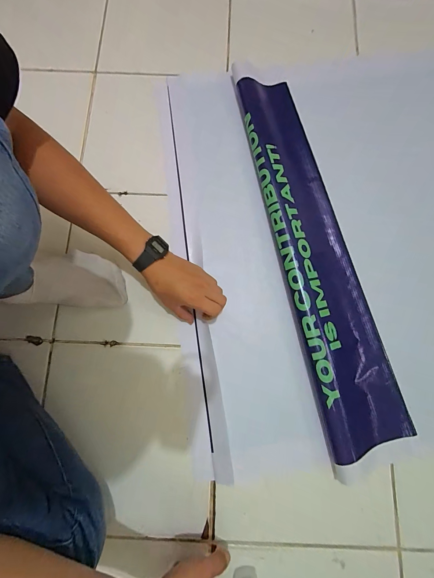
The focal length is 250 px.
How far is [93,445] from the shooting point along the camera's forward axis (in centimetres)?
41.5

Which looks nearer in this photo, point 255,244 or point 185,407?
point 185,407

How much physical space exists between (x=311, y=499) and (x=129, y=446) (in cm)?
30.7

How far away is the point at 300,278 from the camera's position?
444mm

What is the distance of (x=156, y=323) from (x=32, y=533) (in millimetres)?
295

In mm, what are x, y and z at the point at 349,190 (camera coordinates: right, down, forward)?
(431, -320, 812)

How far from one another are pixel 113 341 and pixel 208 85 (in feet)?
1.897

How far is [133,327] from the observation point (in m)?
0.462

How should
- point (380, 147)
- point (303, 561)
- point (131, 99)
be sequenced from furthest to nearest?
point (380, 147) > point (131, 99) > point (303, 561)

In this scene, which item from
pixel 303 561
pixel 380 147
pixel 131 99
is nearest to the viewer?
pixel 303 561

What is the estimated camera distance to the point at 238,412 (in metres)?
0.444

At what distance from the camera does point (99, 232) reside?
36.0 centimetres

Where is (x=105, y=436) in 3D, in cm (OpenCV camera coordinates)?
(-18.7, 24.7, 41.8)

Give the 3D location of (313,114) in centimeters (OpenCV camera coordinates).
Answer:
(28.3, -51.1, 73.2)

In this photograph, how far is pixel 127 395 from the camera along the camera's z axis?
43.4 cm

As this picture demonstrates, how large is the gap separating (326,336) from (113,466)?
0.419m

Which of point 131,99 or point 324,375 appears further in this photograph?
point 131,99

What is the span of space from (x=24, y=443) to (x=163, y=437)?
19.5cm

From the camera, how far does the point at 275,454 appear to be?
40.9cm

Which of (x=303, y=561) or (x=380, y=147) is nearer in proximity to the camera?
(x=303, y=561)

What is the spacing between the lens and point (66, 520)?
0.303m

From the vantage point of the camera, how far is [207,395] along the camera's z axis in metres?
0.436

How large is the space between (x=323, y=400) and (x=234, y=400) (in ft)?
0.495
